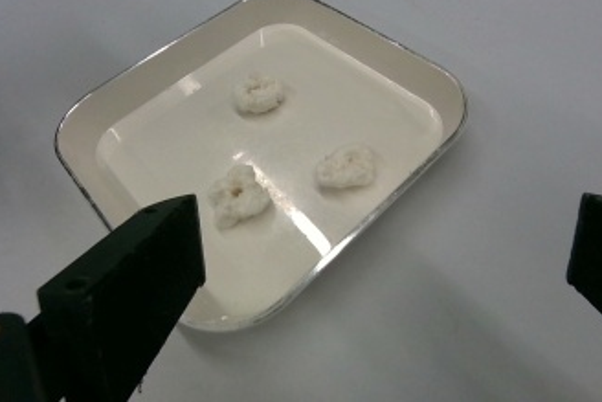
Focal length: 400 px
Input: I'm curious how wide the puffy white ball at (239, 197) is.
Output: 20 millimeters
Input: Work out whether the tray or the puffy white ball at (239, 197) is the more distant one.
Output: the tray
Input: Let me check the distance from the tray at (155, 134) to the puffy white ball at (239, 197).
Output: 70 millimeters
